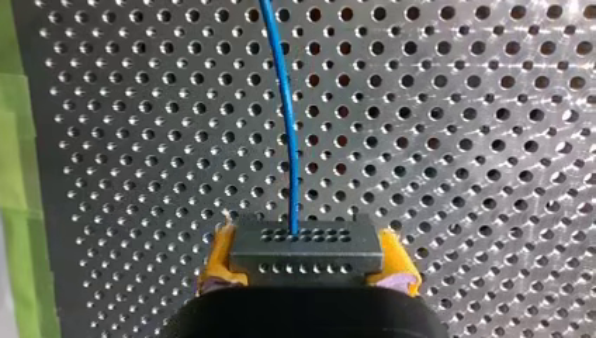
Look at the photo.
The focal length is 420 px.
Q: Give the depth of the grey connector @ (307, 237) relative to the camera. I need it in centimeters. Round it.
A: 13 cm, roughly.
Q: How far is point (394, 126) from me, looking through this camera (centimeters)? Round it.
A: It's roughly 28 cm from the lens.
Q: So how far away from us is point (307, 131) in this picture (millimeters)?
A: It's 291 mm away.
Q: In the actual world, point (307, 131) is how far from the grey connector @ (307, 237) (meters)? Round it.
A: roughly 0.17 m
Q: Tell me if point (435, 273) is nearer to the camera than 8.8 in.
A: No.
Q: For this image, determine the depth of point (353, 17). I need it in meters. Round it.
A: Depth: 0.26 m.
